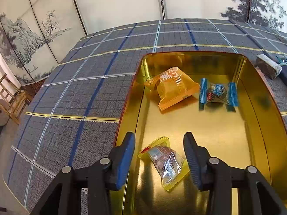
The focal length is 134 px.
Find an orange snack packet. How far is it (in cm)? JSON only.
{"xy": [173, 88], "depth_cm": 18.4}
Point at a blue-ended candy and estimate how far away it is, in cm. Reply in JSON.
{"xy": [217, 93], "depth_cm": 17.2}
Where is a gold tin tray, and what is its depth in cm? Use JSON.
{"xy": [266, 96], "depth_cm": 13.3}
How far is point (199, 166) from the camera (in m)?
0.073
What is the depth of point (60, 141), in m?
0.173
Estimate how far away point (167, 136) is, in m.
0.167
